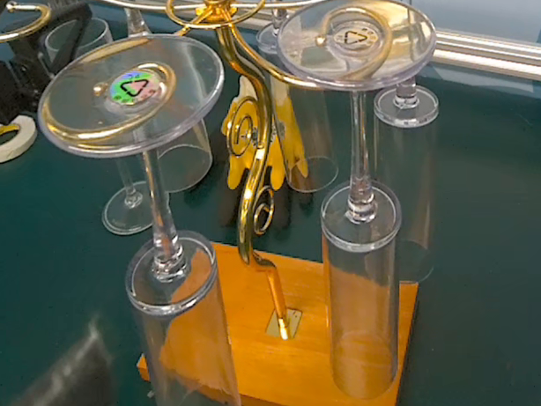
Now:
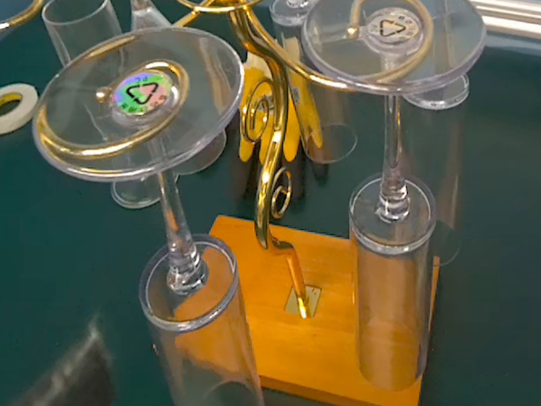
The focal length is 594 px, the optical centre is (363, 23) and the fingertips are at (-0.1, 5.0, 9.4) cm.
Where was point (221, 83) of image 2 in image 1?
[204, 78]
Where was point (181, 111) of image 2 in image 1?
[167, 103]
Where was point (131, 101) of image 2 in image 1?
[124, 94]
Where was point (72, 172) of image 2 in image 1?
[71, 149]
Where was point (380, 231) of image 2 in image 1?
[349, 232]
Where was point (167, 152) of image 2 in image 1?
[154, 134]
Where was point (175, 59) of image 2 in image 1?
[164, 61]
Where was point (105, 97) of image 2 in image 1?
[101, 90]
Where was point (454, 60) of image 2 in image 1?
[409, 61]
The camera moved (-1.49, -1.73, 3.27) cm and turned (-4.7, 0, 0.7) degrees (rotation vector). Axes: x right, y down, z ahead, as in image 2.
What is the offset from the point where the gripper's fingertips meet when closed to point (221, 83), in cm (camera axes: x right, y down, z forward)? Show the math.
Match in image 1: (204, 78)
Lens distortion: small
Without the rotation = (204, 78) rotated by (4.7, 0, -0.7) degrees = (205, 31)
Parallax in y = 31 − 83 = -52 px
Pixels from centre = 31 − 23 = 8 px
Depth = (focal length × move down − pixels from centre × move ahead) / parallax = (594 × (-1.73) − 8 × 3.27) / (-52) = (-1027.62 − 26.16) / (-52) = -1053.78 / (-52) = 20.3 cm
Right of the camera ≈ -4.9 cm
Down from the camera ≈ 1.9 cm
Offset = (right, down, depth) − fingertips = (-4.9, 1.9, 20.3) − (-0.1, 5.0, 9.4) = (-4.8, -3.1, 10.9) cm
Between the fingers? no
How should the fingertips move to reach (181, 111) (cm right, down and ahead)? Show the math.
Match in image 1: (167, 103)
Lens distortion: small
Without the rotation = (167, 103) rotated by (4.7, 0, -0.7) degrees = (169, 56)
Parallax in y = 56 − 111 = -55 px
Pixels from centre = 56 − 23 = 33 px
Depth = (focal length × move down − pixels from centre × move ahead) / parallax = (594 × (-1.73) − 33 × 3.27) / (-55) = (-1027.62 − 107.91) / (-55) = -1135.53 / (-55) = 20.6 cm
Right of the camera ≈ -6.4 cm
Down from the camera ≈ 2.9 cm
Offset = (right, down, depth) − fingertips = (-6.4, 2.9, 20.6) − (-0.1, 5.0, 9.4) = (-6.3, -2.1, 11.2) cm
Between the fingers? no
